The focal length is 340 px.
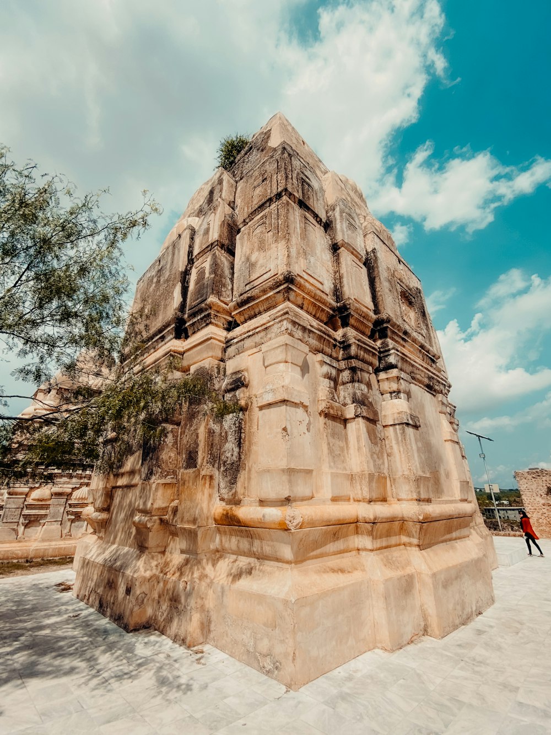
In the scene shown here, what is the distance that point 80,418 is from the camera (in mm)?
4188

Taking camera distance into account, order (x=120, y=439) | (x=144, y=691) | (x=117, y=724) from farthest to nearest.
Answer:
(x=120, y=439), (x=144, y=691), (x=117, y=724)

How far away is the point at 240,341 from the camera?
5.43 meters

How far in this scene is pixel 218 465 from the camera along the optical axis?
4836mm

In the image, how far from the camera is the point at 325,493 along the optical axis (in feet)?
14.4

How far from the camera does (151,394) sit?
14.8ft

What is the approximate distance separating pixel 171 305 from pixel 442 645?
6.69 metres

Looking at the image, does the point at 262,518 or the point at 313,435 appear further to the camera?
the point at 313,435

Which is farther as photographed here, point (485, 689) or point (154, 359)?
point (154, 359)

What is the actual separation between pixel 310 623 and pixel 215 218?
21.5 ft

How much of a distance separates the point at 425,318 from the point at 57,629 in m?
9.24

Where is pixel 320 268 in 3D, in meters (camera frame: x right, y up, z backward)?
(0.77, 1.70, -5.87)

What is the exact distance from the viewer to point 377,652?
155 inches

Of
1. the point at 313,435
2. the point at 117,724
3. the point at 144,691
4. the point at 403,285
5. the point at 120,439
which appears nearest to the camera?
the point at 117,724

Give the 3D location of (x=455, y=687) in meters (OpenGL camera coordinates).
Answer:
(1.67, -2.96, -3.18)

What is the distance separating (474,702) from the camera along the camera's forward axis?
2.95 metres

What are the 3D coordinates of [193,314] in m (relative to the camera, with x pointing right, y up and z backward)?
(-1.47, 0.95, -6.16)

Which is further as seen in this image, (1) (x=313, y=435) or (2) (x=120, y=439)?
(2) (x=120, y=439)

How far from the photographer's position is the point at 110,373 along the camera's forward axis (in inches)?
234

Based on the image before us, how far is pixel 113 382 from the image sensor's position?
4.90 meters

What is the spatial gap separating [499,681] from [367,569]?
150 centimetres

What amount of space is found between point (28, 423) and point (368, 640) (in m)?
5.03

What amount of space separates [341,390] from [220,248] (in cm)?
348
